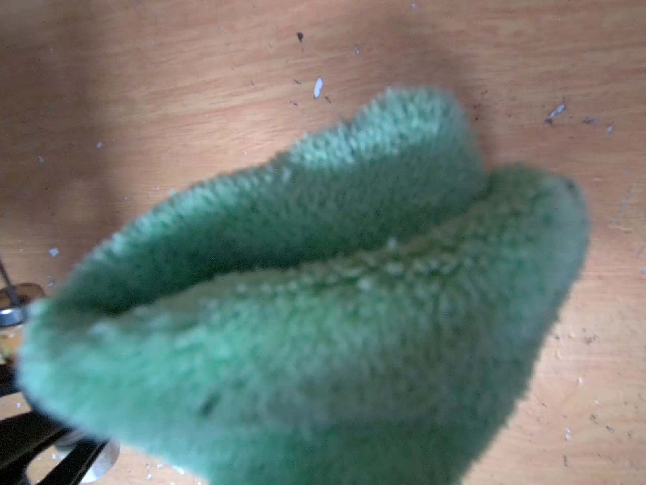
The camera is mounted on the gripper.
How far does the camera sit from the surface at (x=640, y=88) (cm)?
Roughly 10.3 centimetres.
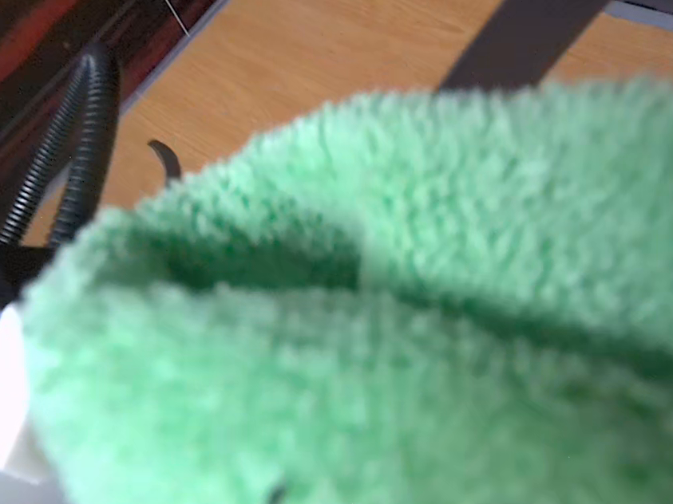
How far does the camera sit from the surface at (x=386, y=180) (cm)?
Roughly 5.5 centimetres.
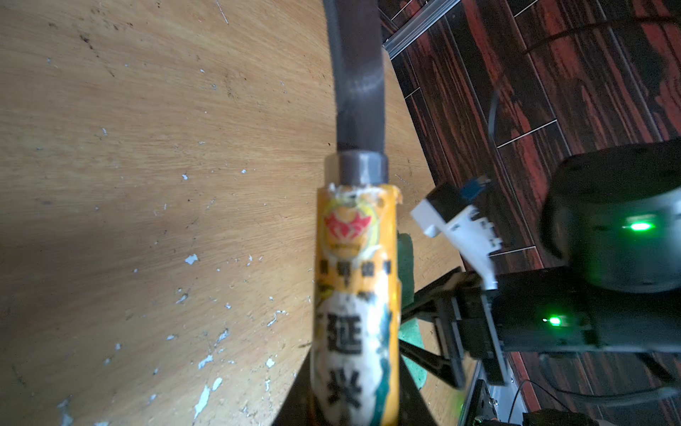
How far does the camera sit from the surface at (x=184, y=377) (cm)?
Roughly 14.4 centimetres.
